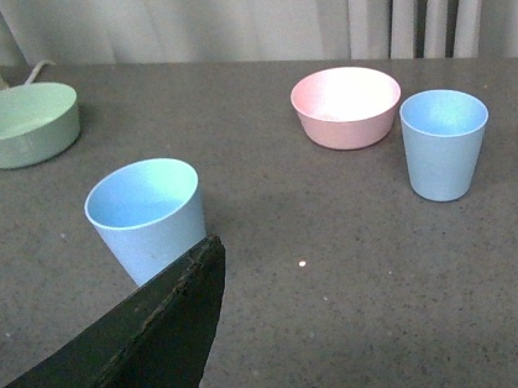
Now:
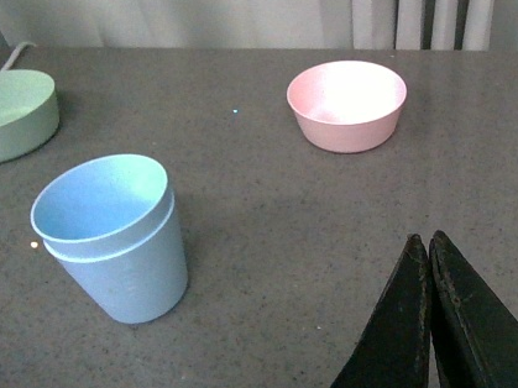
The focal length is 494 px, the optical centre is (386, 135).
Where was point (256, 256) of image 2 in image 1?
[266, 240]
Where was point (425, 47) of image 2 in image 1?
[418, 56]
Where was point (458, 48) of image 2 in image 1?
[449, 56]
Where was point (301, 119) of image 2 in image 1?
[304, 119]
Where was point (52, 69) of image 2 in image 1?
[72, 83]
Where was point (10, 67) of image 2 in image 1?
[33, 81]
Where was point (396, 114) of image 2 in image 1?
[391, 112]
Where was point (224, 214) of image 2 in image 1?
[235, 205]
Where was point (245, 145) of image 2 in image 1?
[252, 145]
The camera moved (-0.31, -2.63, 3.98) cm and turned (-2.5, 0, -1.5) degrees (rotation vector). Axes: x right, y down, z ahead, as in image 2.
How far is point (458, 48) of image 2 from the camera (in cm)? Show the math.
Match in image 1: (449, 56)
Lens distortion: small
Corrected for the turn = (449, 56) rotated by (2.5, 0, 1.5) degrees = (452, 35)
Disparity in y = 35 − 48 = -13 px
Pixels from centre = 35 − 135 = -100 px
Depth = (focal length × move down − pixels from centre × move ahead) ÷ disparity = (494 × (-2.63) − (-100) × 3.98) ÷ (-13) = (-1299.22 − (-398)) ÷ (-13) = -901.22 ÷ (-13) = 69.3 cm
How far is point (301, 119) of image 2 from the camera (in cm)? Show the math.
Match in image 1: (304, 119)
Lens distortion: small
Corrected for the turn = (304, 119) rotated by (2.5, 0, 1.5) degrees = (305, 95)
Disparity in y = 95 − 119 = -24 px
Pixels from centre = 95 − 135 = -40 px
Depth = (focal length × move down − pixels from centre × move ahead) ÷ disparity = (494 × (-2.63) − (-40) × 3.98) ÷ (-24) = (-1299.22 − (-159.2)) ÷ (-24) = -1140.02 ÷ (-24) = 47.5 cm
